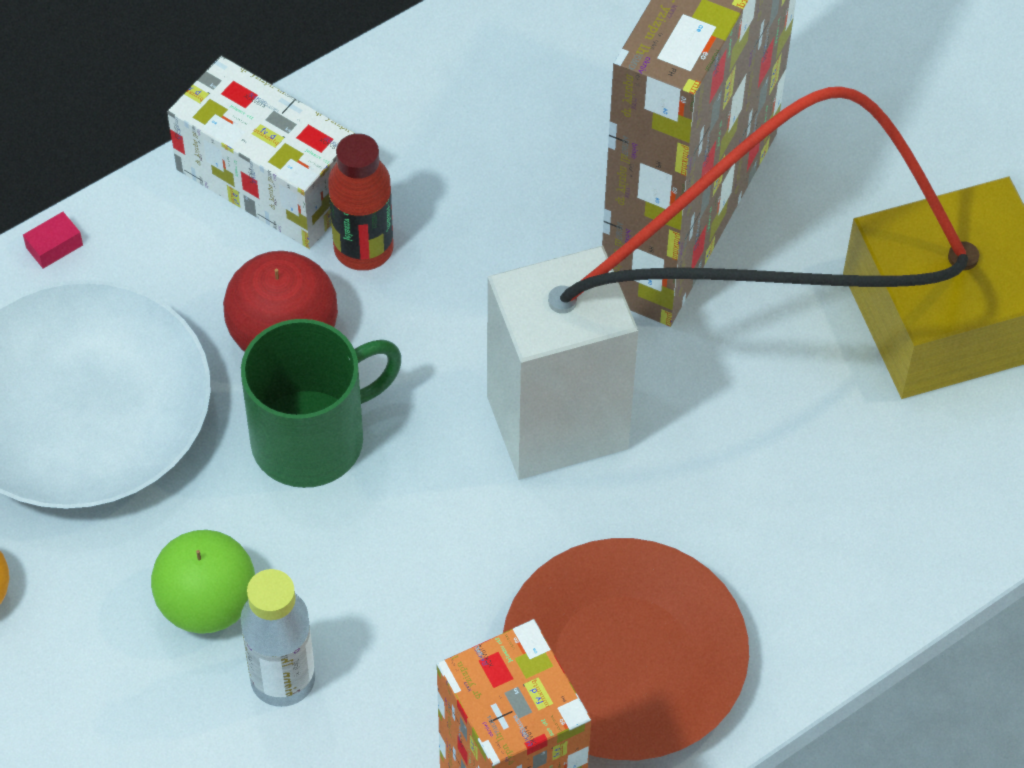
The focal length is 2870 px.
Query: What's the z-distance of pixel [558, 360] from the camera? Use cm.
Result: Looks like 189 cm.
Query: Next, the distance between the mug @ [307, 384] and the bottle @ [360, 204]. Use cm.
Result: I get 13 cm.
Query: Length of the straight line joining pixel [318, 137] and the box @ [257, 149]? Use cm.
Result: It comes to 4 cm.
